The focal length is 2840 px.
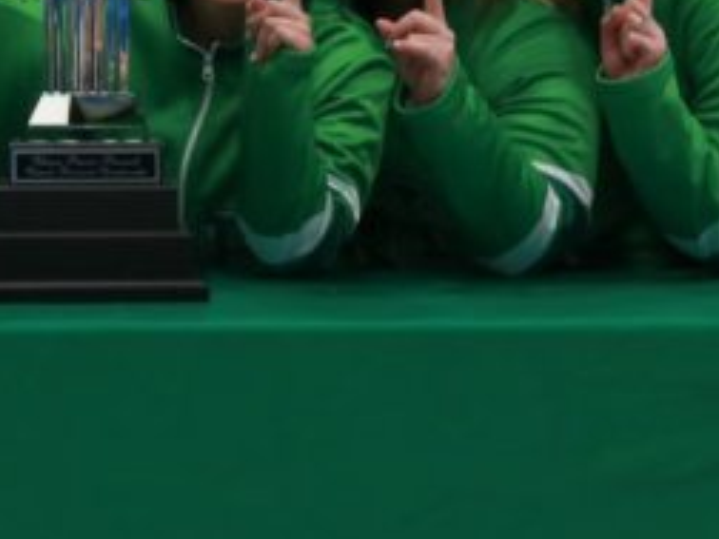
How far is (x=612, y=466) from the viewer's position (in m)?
3.19

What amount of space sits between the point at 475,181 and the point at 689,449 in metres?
0.43

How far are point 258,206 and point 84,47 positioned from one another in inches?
11.2

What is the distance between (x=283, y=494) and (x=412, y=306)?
27 centimetres

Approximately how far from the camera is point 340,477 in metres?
3.17

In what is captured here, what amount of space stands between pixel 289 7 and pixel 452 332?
0.47 meters

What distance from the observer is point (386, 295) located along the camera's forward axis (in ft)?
11.0

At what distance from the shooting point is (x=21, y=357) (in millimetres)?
3081

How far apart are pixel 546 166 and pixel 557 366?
0.45 m

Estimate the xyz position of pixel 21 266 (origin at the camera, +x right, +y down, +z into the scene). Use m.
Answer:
(-0.39, 0.00, 3.25)

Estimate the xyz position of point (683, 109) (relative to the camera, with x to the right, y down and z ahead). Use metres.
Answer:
(0.38, -0.19, 3.39)

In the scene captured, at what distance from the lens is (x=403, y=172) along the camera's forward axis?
368 centimetres

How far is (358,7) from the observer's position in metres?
3.79

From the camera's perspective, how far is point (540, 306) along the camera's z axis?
326cm

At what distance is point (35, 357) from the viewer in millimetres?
3082

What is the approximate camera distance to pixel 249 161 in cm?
340

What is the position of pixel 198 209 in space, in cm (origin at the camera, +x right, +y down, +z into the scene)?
(-21, -8, 372)

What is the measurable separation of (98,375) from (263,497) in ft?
0.77

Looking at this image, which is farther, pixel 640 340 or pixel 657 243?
pixel 657 243
